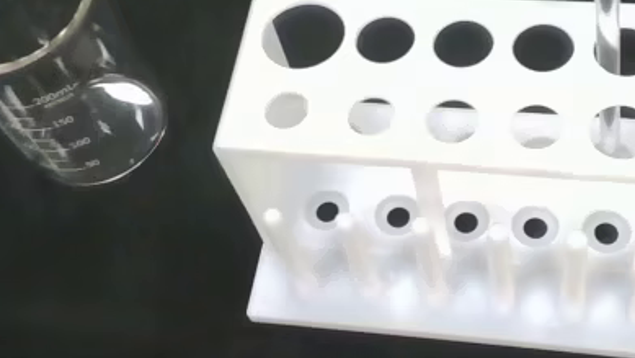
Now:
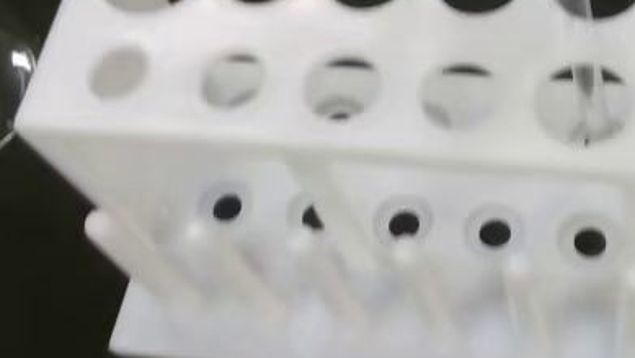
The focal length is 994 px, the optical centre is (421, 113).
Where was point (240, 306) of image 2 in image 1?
[348, 283]
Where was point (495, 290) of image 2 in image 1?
[541, 267]
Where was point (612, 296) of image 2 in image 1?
[625, 270]
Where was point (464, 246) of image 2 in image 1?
[514, 237]
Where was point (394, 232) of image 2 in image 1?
[459, 229]
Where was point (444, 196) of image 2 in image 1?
[498, 202]
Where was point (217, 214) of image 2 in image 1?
[321, 216]
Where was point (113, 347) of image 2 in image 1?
[249, 313]
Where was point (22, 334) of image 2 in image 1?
[174, 308]
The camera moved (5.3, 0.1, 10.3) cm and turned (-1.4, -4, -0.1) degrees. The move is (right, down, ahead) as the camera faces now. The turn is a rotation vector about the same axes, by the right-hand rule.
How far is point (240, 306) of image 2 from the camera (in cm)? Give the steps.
In image 1: (348, 283)
Lens distortion: small
Corrected for the turn = (348, 283) rotated by (1.4, 4, 0.1) degrees = (417, 258)
Disparity in x = 417 - 240 = 177 px
Pixels from centre = 417 - 421 = -4 px
Depth = (focal length × move right - pixels from centre × move ahead) / disparity = (994 × 5.3 - (-4) × 10.3) / 177 = (5268.2 - (-41.2)) / 177 = 5309.4 / 177 = 30.0 cm
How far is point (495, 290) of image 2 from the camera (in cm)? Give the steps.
In image 1: (541, 267)
Lens distortion: small
Corrected for the turn = (541, 267) rotated by (1.4, 4, 0.1) degrees = (611, 244)
Disparity in x = 611 - 495 = 116 px
Pixels from centre = 611 - 421 = 190 px
Depth = (focal length × move right - pixels from centre × move ahead) / disparity = (994 × 5.3 - 190 × 10.3) / 116 = (5268.2 - 1957) / 116 = 3311.2 / 116 = 28.5 cm
